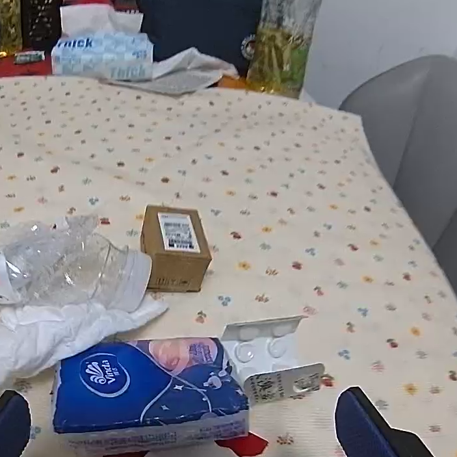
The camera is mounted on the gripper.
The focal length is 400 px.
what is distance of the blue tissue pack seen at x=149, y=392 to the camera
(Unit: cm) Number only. 14.5
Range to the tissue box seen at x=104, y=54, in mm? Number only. 459
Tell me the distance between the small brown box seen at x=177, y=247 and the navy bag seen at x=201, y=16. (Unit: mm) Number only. 500
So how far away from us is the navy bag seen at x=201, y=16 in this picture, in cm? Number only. 51.7
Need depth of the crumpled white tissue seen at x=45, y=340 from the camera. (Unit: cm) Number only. 15.3
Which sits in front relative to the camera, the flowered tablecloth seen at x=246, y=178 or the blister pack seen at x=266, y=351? blister pack
